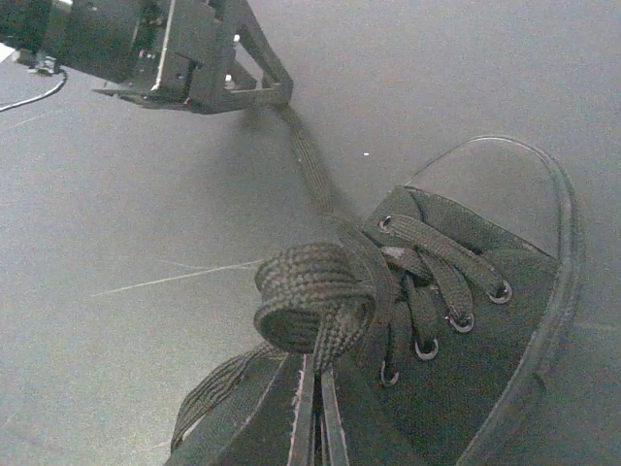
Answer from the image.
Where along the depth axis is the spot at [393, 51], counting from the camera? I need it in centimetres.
26.8 centimetres
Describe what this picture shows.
A dark lace-up shoe lies on a grey surface while a black robotic gripper at the upper left holds one end of its lace, and another gripper reaches in from the bottom edge.
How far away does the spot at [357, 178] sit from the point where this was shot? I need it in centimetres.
22.1 centimetres
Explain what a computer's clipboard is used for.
It temporarily holds copied or cut data so that it can be pasted elsewhere.
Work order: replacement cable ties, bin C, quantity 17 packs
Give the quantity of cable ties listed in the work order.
The work order lists 17 packs of cable ties.
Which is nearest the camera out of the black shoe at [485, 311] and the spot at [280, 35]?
The black shoe at [485, 311]
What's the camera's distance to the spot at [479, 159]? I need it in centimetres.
14.6 centimetres
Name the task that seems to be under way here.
Tying or untying a shoelace
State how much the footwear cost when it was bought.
Can't tell from the photo
